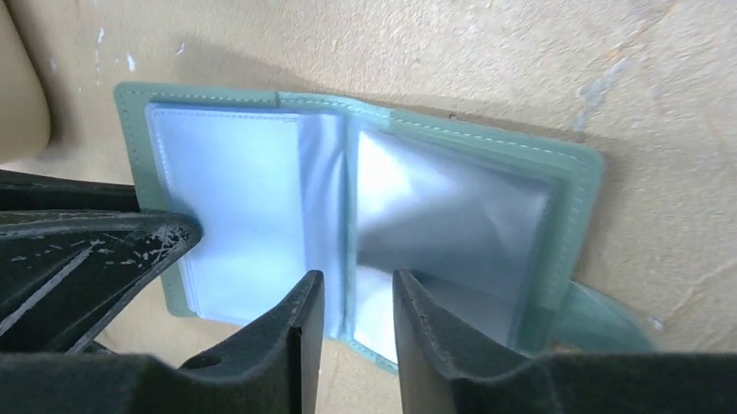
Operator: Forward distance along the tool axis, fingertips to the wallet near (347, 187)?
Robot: That'd be 2.4 centimeters.
